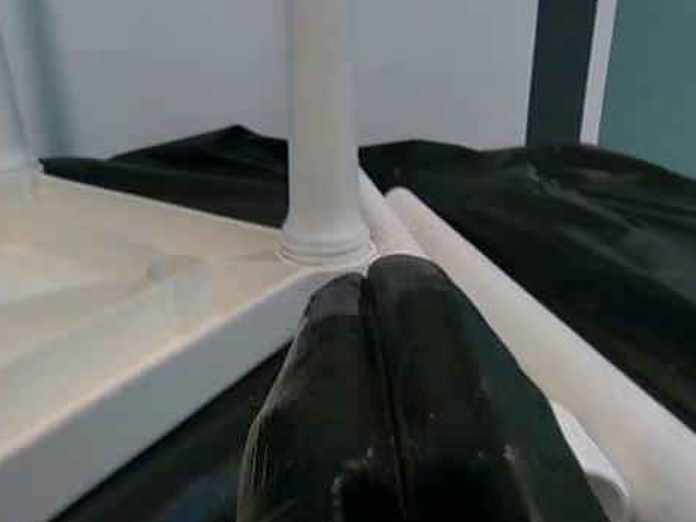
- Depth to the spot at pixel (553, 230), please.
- around 417mm
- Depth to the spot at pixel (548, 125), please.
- around 773mm
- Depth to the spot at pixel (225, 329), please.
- around 288mm
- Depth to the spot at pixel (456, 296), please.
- around 84mm
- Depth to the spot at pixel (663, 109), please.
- around 803mm
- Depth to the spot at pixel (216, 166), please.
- around 645mm
